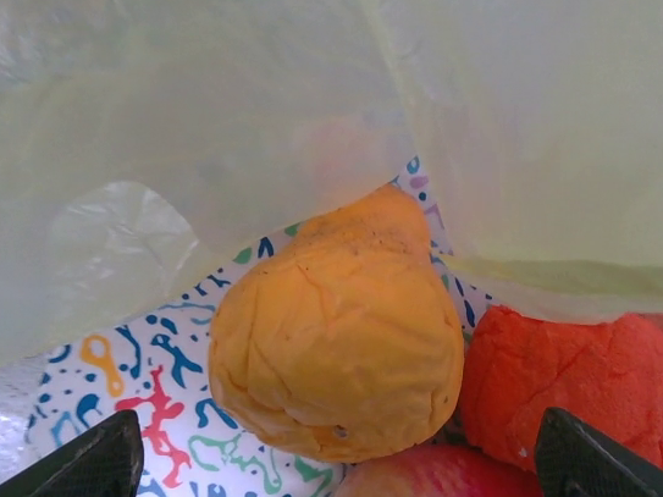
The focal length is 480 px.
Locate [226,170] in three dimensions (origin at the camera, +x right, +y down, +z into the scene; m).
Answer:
(-0.035, -0.026, 0.158)

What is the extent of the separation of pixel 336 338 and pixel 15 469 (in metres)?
0.123

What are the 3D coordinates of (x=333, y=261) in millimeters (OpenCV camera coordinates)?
(1, 3, 105)

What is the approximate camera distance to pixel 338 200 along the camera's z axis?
0.165 metres

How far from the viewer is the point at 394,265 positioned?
107 mm

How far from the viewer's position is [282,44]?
0.170 meters

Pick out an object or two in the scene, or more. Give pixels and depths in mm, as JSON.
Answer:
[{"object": "plate", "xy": [144, 384], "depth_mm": 150}, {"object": "wrinkled orange fruit", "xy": [338, 335], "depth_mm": 97}, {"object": "orange-red fruit", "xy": [570, 371], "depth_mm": 119}]

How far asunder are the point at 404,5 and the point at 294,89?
2.10 inches

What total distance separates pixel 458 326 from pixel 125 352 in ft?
0.334

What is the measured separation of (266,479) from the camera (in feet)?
0.508

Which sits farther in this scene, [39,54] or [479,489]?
[39,54]

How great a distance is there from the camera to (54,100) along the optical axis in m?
0.155

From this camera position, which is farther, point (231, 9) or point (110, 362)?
point (231, 9)

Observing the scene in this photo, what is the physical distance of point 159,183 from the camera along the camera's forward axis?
158 mm

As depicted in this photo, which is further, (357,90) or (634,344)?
(357,90)

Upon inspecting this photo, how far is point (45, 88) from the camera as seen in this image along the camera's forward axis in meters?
0.155

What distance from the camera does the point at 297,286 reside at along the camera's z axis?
0.336 ft

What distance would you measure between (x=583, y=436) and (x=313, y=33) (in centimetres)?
15.1
